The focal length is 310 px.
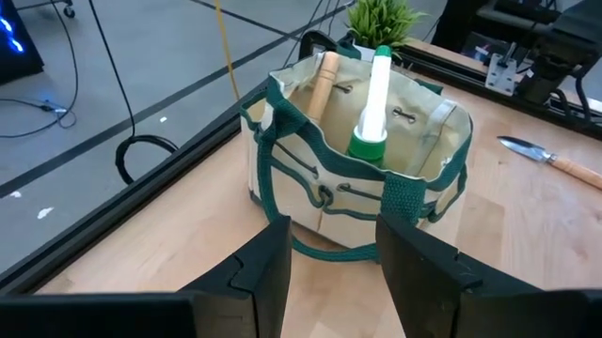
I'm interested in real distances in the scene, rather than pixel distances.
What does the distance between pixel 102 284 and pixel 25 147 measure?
1.654 metres

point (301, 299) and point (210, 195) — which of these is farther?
point (210, 195)

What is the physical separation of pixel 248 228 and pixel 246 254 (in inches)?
9.78

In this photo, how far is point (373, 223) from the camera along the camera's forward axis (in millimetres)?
236

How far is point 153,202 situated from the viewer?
32.1cm

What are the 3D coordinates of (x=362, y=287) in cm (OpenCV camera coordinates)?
(5.6, 10.9, 28.7)

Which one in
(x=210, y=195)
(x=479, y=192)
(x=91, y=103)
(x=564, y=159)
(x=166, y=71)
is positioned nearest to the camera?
(x=210, y=195)

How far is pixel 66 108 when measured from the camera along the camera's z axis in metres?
1.660

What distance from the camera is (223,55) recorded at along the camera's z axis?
89.79 inches

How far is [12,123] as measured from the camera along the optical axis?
5.025 feet

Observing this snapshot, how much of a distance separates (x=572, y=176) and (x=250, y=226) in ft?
1.567

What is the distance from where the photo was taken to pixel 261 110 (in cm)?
27.5

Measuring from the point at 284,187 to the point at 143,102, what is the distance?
1.819 metres

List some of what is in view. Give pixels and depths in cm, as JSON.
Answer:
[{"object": "white nozzle", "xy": [373, 99], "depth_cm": 22.6}, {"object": "bag", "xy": [357, 178], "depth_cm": 20.2}, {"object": "wooden handle", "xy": [320, 80], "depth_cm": 30.7}]

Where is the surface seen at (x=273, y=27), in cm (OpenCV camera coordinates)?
(-27.4, -131.6, 275.8)

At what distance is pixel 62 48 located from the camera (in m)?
2.066

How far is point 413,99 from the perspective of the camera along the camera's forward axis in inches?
11.42

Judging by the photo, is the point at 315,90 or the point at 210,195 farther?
the point at 210,195
